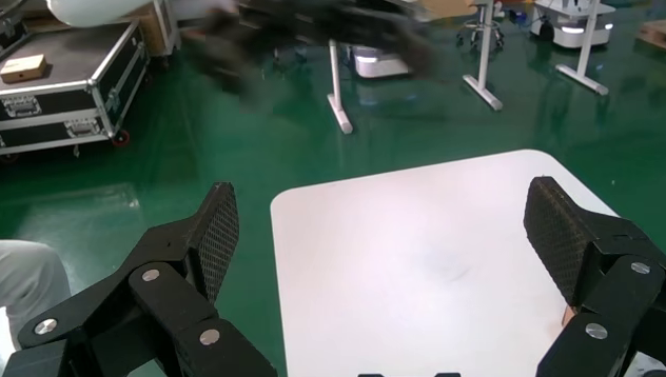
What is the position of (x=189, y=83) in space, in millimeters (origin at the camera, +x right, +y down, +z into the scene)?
(-924, -677, 2970)

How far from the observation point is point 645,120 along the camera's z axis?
89.91 inches

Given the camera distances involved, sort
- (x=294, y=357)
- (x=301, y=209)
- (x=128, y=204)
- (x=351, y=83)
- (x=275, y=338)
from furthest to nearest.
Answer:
1. (x=351, y=83)
2. (x=128, y=204)
3. (x=275, y=338)
4. (x=301, y=209)
5. (x=294, y=357)

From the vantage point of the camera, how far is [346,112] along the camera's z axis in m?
2.532

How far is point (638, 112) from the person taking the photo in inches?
92.76

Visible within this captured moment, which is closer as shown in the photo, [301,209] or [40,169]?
[301,209]

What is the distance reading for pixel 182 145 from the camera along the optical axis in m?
2.320

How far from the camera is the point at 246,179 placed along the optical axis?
6.714 feet

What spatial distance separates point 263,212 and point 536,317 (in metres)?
1.355

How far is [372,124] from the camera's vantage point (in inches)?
94.33

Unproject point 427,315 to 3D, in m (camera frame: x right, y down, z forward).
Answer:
(0.129, 0.173, 0.630)

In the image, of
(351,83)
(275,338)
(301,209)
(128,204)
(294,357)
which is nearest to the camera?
(294,357)

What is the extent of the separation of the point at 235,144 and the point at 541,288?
1.860 meters

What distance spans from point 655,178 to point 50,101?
2.663 metres

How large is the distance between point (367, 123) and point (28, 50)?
72.40 inches

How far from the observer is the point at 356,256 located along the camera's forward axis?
28.65 inches

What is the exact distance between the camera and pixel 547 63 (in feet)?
9.669

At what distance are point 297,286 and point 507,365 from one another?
0.300 metres

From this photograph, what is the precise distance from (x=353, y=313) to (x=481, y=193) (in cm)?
35.9

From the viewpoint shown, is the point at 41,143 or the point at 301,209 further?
the point at 41,143

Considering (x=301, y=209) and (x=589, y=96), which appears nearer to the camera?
(x=301, y=209)

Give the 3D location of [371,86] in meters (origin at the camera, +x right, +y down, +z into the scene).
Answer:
(0.236, -0.621, 2.776)

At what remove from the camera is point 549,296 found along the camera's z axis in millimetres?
646
